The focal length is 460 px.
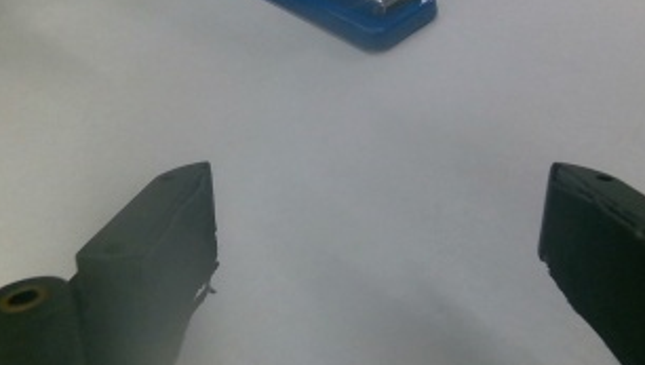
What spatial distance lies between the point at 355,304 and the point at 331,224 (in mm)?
29

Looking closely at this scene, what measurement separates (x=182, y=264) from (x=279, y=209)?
8.5 centimetres

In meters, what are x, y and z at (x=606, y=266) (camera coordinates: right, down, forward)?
(0.047, 0.014, 0.075)

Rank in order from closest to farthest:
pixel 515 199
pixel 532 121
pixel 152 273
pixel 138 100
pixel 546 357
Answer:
pixel 152 273
pixel 546 357
pixel 515 199
pixel 532 121
pixel 138 100

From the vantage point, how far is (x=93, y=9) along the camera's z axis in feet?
0.823

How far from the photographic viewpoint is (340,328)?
13.5cm

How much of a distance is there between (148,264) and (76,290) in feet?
0.034

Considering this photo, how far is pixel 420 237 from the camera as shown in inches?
5.92

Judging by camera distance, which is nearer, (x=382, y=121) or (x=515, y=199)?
(x=515, y=199)

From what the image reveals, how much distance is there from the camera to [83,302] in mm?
65

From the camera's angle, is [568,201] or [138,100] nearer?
[568,201]

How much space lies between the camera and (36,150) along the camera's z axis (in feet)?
0.617

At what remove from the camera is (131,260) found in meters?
0.064

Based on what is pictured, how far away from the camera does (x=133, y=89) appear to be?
20.6 centimetres

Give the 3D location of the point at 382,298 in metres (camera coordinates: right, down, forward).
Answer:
(0.018, 0.035, 0.139)

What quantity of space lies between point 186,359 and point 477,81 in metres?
0.153

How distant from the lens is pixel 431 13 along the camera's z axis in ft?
0.713

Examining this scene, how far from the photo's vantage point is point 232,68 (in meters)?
0.210

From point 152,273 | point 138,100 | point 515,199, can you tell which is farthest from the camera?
point 138,100

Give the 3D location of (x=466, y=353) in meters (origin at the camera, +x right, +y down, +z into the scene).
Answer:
(0.040, 0.047, 0.128)

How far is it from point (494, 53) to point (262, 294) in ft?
0.482

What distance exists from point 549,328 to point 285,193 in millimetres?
93
